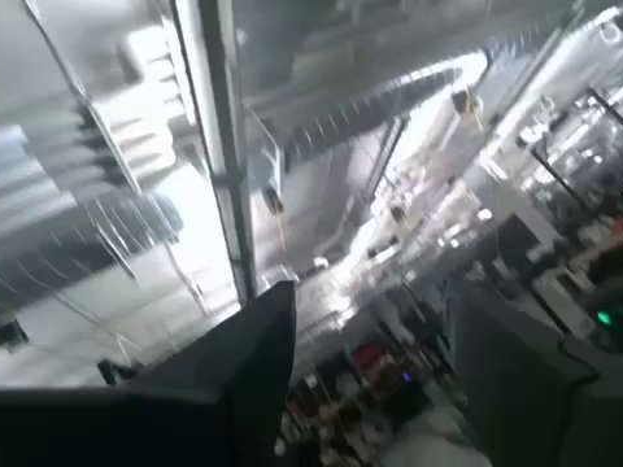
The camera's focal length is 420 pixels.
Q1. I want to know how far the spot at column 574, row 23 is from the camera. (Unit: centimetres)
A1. Approximately 252.1 cm.

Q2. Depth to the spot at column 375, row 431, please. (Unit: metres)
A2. Approximately 3.890 m.

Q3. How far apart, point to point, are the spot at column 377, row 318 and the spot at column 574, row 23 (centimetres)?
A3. Approximately 305.8 cm.

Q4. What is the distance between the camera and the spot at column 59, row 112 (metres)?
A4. Approximately 1.384 m.

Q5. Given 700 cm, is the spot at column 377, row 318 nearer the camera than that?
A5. Yes.

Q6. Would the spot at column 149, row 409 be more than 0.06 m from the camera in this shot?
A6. No.

